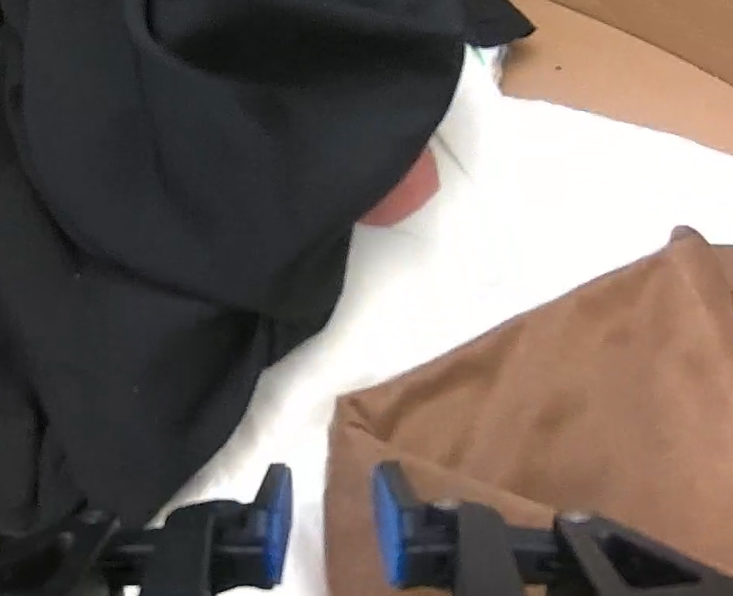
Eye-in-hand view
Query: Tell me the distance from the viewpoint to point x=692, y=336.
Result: about 0.219 m
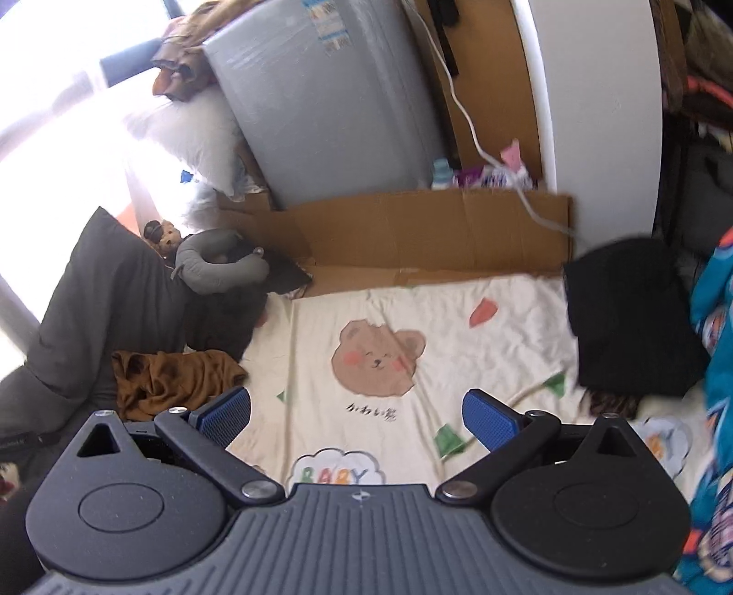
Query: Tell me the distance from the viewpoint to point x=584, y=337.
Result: about 0.481 m
